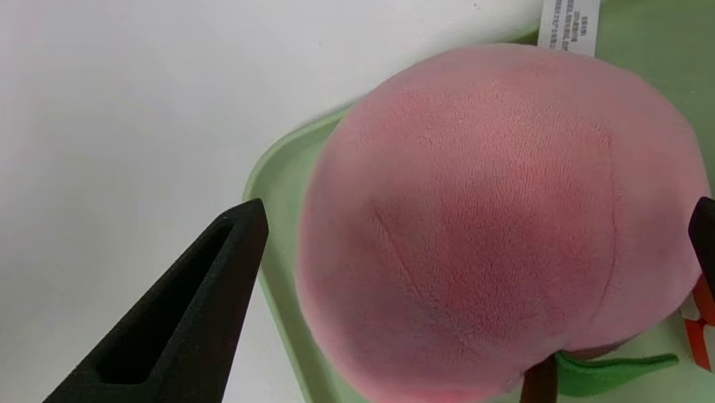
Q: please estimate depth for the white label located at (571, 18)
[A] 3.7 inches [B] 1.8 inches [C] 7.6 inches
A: C
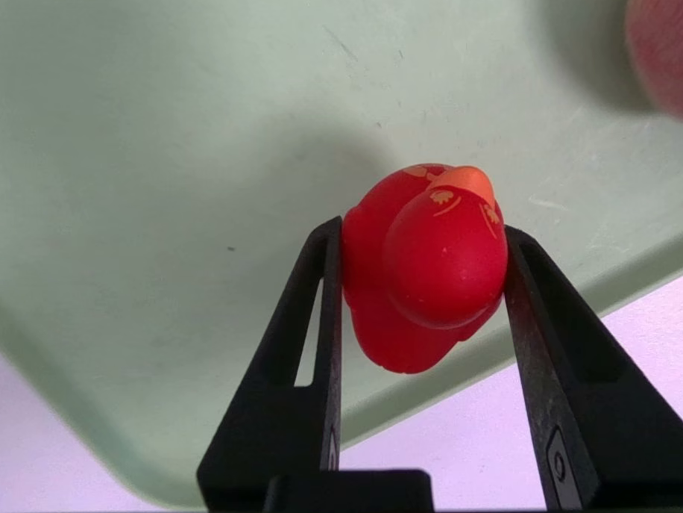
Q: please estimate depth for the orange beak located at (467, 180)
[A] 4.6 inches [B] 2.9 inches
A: A
